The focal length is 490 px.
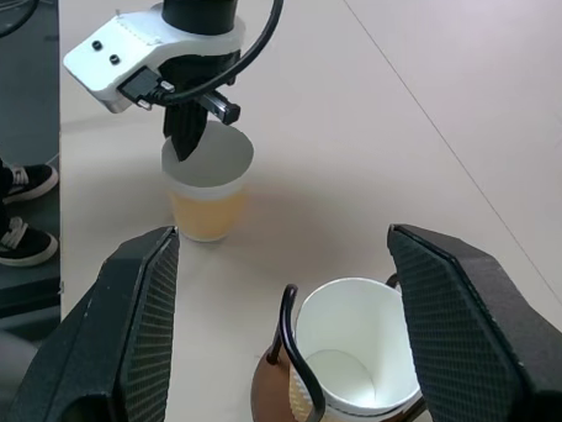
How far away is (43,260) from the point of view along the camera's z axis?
1144mm

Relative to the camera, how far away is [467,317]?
0.07 m

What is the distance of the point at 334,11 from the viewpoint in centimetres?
64.7

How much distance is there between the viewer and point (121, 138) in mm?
467

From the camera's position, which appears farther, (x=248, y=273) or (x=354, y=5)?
(x=354, y=5)

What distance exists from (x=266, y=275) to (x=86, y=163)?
20.2 cm

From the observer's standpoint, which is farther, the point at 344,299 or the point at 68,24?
the point at 68,24

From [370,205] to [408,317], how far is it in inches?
14.19

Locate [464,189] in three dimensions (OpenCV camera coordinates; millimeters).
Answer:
(174, -21, 481)

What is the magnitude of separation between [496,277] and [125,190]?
1.296ft

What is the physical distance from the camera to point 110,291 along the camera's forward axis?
2.77 inches

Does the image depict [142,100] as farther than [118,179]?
No

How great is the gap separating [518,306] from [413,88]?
52.7 cm

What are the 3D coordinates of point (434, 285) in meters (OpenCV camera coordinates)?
(0.025, 0.012, 0.084)

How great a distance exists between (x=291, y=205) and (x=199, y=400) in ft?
0.61

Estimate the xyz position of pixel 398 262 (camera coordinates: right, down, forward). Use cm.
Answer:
(2.4, 1.0, 10.3)

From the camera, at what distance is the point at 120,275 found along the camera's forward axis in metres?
0.07

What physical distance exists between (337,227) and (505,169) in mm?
194

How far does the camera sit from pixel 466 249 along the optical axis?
85mm

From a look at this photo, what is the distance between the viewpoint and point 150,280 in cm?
7.4

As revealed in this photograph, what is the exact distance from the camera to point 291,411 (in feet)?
1.08

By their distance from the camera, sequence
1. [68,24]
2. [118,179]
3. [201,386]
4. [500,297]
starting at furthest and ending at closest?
1. [68,24]
2. [118,179]
3. [201,386]
4. [500,297]

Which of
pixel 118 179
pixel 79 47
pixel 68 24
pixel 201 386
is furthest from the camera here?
pixel 68 24
